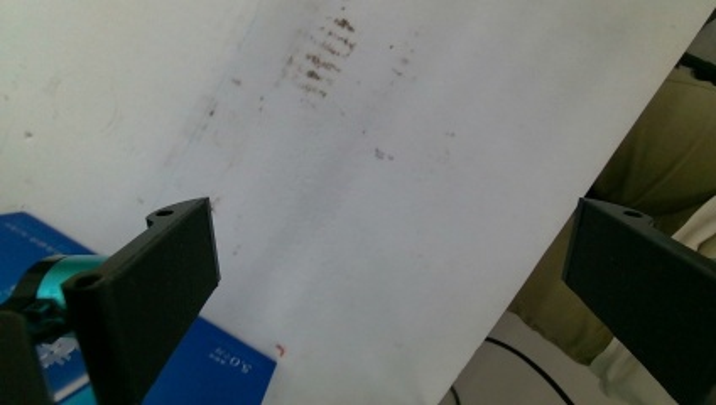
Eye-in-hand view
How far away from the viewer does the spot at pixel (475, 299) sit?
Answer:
Around 311 mm.
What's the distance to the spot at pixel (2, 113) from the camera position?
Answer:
Approximately 290 mm.
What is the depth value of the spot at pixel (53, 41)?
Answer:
Estimated at 283 mm.
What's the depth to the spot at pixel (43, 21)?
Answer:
Depth: 281 mm.
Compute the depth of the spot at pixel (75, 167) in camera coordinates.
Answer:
The camera is 295 mm from the spot at pixel (75, 167).
